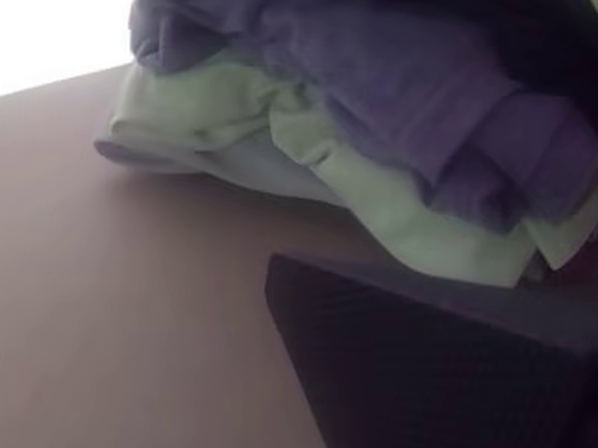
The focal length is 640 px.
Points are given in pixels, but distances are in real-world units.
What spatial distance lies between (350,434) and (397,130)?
0.495 ft

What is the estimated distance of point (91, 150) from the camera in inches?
16.11

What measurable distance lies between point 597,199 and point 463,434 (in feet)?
0.601

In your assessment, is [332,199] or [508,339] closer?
[508,339]

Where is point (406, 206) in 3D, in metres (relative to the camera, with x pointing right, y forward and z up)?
(0.044, 0.258, 0.006)

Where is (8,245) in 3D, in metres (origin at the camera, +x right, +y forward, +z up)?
(-0.160, 0.329, -0.015)

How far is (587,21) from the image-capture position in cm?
20.7

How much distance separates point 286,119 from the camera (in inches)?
11.75

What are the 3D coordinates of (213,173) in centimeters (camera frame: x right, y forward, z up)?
(-4.6, 33.8, 2.7)

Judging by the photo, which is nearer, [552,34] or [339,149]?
[552,34]

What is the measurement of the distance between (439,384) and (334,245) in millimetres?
236

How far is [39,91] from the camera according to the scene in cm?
50.6

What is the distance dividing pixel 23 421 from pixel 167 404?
5.9cm

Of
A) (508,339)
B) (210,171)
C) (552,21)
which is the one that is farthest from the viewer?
(210,171)

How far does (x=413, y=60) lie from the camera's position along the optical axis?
0.230 metres

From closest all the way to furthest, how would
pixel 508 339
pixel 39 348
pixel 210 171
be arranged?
1. pixel 508 339
2. pixel 39 348
3. pixel 210 171

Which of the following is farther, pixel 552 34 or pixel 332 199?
pixel 332 199

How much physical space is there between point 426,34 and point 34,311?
8.47 inches

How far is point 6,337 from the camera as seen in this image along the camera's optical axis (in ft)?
0.885

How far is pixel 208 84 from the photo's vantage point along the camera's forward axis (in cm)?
31.5

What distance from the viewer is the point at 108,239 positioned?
12.89 inches

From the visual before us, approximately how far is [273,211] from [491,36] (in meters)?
0.152

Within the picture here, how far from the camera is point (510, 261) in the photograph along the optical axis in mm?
230
